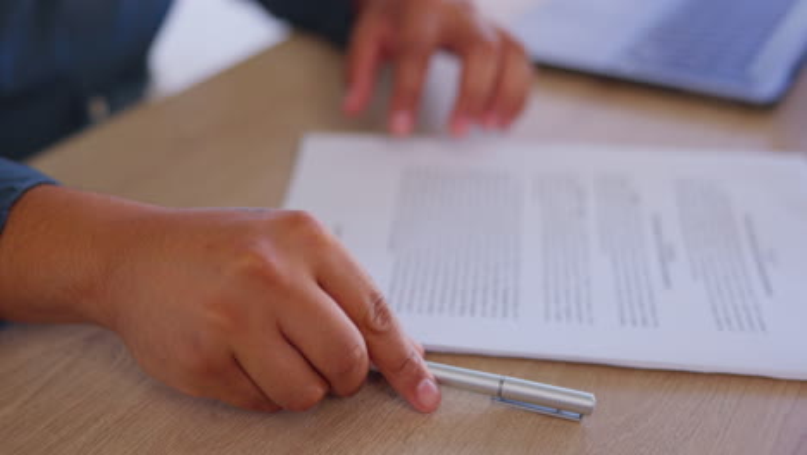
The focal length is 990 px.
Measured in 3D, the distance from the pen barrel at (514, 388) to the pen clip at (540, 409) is 15 mm.
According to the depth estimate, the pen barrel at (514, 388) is 453 mm from the camera.
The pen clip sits 453 mm from the camera.
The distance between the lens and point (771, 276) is 511 mm.
